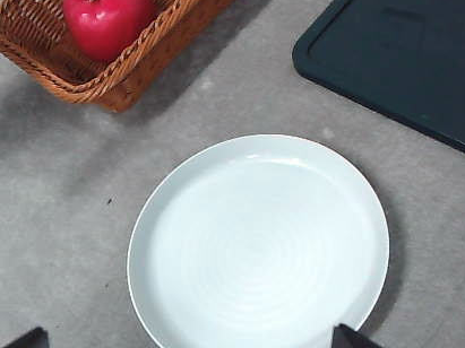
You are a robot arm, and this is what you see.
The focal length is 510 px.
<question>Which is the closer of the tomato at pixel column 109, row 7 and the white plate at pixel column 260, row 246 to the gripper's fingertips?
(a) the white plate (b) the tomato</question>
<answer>a</answer>
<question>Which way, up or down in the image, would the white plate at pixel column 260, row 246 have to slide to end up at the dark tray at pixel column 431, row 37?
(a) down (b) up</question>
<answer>b</answer>
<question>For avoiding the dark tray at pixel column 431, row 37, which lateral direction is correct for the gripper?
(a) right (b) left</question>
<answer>b</answer>
